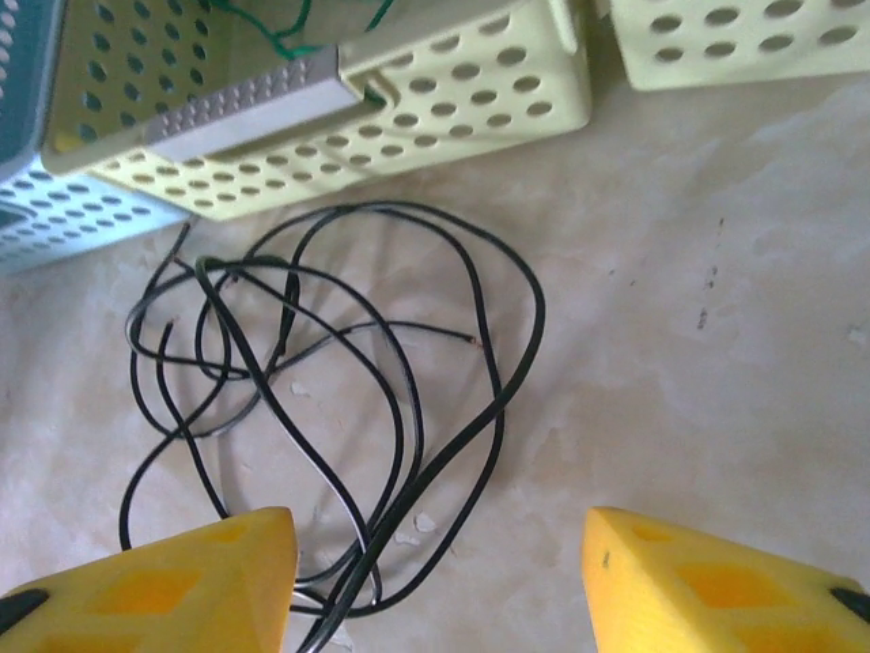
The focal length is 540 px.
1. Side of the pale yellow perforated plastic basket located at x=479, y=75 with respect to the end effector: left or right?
right
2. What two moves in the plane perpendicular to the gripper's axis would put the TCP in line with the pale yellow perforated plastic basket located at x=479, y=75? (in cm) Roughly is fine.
right by 1 centimeter, then up by 7 centimeters
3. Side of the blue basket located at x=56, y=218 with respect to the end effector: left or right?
left
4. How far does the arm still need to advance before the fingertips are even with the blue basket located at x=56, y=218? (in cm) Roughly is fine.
around 20 centimeters
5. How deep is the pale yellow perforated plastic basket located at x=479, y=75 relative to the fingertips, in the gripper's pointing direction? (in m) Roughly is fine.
around 0.11 meters
